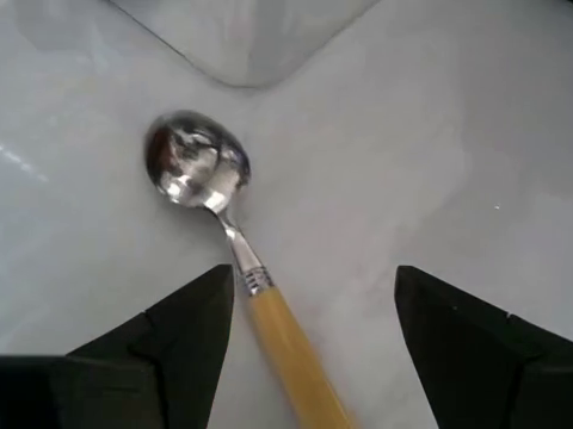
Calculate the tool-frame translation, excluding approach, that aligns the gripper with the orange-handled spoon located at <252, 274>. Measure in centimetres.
You'd move 2 centimetres left and 2 centimetres down.
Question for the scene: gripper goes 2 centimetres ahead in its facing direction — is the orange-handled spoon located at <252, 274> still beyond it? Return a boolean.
True
